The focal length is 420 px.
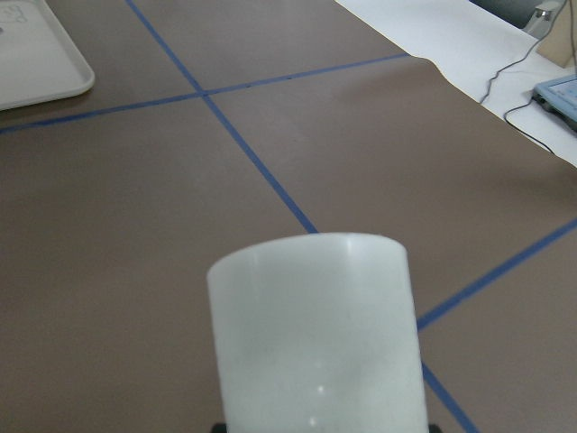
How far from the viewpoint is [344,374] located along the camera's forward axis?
0.113 m

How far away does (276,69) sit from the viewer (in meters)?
0.634

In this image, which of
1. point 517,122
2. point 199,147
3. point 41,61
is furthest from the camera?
point 517,122

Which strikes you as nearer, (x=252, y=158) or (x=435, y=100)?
(x=252, y=158)

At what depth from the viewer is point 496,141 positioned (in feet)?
1.951

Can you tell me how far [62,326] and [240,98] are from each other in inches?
14.29

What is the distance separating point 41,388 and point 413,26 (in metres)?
1.145

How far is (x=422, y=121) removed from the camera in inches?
23.62

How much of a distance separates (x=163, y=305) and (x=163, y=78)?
35.3 centimetres

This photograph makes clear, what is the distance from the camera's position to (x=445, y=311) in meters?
0.385

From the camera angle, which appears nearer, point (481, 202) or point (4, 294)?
point (4, 294)

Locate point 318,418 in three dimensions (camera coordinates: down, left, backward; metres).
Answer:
(0.053, -0.008, -0.109)

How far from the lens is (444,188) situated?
0.505 meters

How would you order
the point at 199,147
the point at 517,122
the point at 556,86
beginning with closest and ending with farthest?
the point at 199,147
the point at 517,122
the point at 556,86

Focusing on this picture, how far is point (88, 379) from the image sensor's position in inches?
11.71

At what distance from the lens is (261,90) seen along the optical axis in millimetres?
589

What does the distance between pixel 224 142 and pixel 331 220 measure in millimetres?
165

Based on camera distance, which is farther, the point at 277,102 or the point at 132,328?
the point at 277,102

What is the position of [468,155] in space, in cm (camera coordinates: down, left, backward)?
(-8.0, -24.0, -56.0)

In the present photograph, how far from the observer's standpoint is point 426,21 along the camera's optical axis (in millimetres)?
1149

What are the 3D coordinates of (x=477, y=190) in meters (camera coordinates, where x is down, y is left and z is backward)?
(-0.030, -0.231, -0.512)

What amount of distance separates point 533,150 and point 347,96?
0.901 ft

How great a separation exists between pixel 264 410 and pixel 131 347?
0.777ft
